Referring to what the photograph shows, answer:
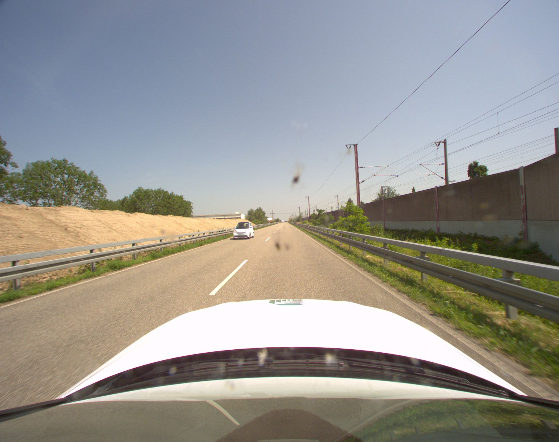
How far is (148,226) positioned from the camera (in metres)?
16.3

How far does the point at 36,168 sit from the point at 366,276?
110ft

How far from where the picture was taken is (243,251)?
34.5ft

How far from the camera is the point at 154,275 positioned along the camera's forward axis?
6.23m

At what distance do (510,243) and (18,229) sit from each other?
20277 millimetres

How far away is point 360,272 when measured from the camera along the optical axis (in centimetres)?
604

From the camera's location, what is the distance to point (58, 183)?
21744 mm

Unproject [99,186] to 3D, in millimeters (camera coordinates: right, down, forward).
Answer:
(-24276, -4379, 27624)

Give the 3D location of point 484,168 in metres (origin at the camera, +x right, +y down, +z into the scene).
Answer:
(41.88, -10.56, 43.56)

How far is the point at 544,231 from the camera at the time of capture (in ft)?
25.1

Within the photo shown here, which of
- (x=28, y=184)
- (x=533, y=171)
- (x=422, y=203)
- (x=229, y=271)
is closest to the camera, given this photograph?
(x=229, y=271)

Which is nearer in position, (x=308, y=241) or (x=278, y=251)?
(x=278, y=251)

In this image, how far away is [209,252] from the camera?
10660 millimetres

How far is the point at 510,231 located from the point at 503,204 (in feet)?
4.05

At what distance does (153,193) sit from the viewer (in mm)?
39760

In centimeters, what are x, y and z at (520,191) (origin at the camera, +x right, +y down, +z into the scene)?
(1016, -122, 899)

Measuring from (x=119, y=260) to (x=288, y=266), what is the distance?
598 cm

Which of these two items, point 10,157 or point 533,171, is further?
point 10,157

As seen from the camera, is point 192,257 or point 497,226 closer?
point 192,257

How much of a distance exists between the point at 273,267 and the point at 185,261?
4001 mm

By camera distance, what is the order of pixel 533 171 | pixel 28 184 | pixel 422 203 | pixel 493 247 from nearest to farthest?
pixel 533 171, pixel 493 247, pixel 422 203, pixel 28 184

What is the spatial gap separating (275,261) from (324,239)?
8.20 metres

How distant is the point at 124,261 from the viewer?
7522 mm
